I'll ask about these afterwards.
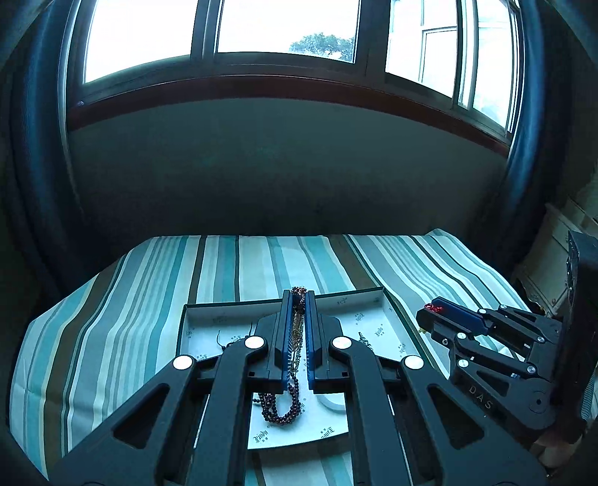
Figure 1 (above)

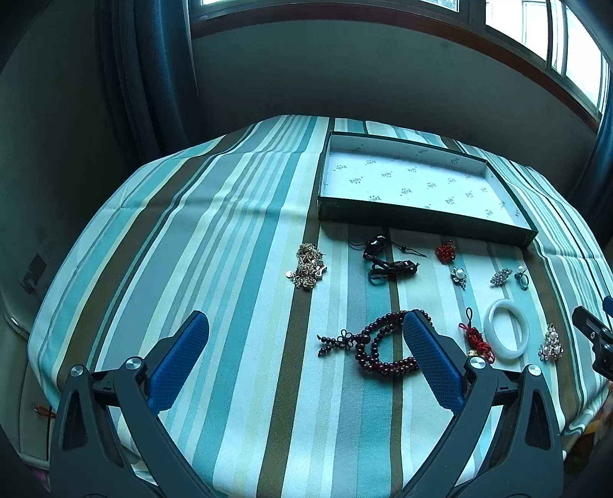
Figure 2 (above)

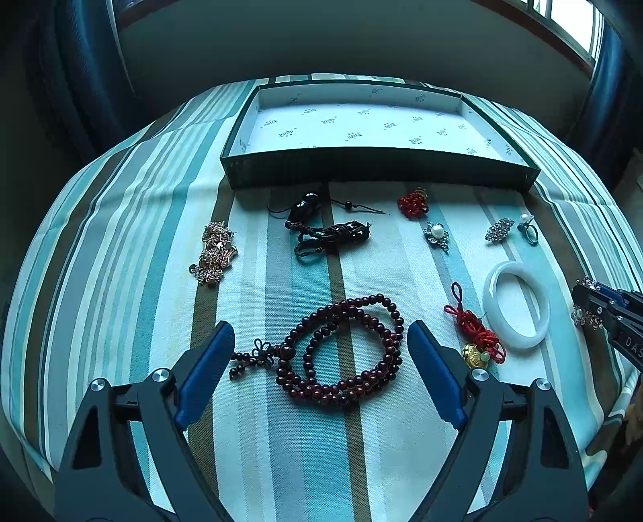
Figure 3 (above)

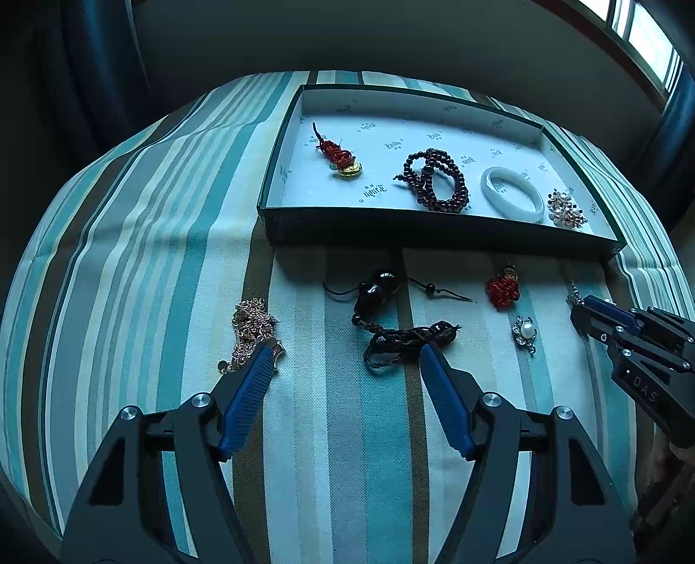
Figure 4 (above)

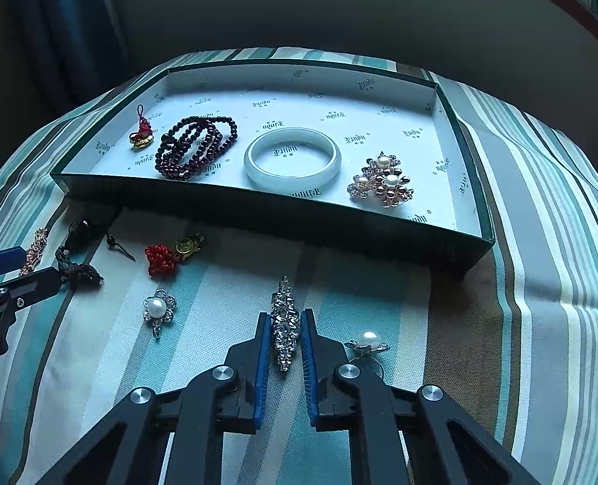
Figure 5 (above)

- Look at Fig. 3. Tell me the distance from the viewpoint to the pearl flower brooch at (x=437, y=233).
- 0.168 metres
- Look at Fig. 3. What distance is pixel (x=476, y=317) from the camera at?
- 0.126 metres
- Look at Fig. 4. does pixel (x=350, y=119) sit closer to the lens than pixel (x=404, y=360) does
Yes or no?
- no
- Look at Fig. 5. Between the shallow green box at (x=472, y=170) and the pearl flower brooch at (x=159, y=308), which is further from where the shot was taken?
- the shallow green box
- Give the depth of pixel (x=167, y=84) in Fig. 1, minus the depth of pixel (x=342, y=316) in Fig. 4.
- 0.311 metres
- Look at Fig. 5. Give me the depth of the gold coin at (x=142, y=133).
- 0.211 metres
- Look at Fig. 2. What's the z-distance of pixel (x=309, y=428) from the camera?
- 0.135 metres
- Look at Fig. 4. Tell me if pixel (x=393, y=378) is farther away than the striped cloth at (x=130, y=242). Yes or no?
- no
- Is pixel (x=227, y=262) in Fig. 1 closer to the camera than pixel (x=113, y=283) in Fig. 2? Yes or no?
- no
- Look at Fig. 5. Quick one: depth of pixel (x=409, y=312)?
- 0.129 metres
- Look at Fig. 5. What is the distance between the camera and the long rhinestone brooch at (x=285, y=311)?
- 0.126 metres
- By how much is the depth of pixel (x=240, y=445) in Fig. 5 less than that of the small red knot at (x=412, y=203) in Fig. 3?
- 0.089 metres
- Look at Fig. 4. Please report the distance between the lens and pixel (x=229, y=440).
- 0.064 metres
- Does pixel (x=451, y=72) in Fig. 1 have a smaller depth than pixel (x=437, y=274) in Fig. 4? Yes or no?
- no
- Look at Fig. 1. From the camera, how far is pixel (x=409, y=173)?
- 0.785 metres
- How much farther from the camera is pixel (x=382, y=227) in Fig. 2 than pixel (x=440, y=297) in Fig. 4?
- 0.113 metres
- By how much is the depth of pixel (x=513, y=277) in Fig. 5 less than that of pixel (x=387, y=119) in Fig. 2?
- 0.599 metres
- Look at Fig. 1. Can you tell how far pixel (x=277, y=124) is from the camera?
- 0.608 metres
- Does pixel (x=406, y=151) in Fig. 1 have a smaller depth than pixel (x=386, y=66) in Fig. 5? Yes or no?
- no
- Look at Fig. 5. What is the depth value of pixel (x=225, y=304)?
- 0.133 metres
